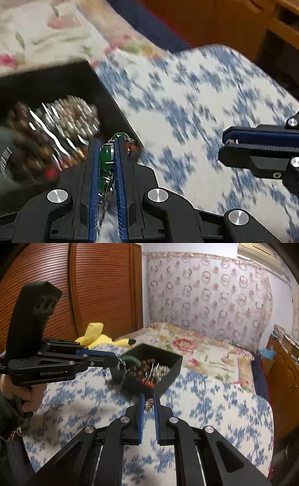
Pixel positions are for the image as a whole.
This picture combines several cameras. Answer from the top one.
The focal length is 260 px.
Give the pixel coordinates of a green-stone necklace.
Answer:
[106,155]

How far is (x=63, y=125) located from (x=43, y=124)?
2.2cm

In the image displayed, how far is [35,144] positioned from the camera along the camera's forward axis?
21.8 cm

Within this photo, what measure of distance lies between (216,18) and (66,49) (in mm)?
980

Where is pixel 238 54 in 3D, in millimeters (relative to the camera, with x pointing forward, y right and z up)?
(466, 173, 122)

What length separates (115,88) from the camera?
33.1cm

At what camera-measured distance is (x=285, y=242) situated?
22.6 centimetres

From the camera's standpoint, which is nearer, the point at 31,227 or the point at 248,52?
the point at 31,227

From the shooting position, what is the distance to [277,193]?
0.268m

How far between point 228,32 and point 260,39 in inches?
8.44

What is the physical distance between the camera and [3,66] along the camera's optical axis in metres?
0.706

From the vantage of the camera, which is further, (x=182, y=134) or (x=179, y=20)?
(x=179, y=20)

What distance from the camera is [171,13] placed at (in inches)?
66.41

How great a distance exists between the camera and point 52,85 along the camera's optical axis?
0.261m

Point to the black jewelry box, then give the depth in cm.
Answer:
[82, 74], 27.0 cm

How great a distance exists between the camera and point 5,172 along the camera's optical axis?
20.9cm

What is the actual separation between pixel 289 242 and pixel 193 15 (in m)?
1.547

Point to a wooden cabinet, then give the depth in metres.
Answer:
(234, 1), 1.290 metres

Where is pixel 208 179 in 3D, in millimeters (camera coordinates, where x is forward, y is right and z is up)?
(267, 63, -62)
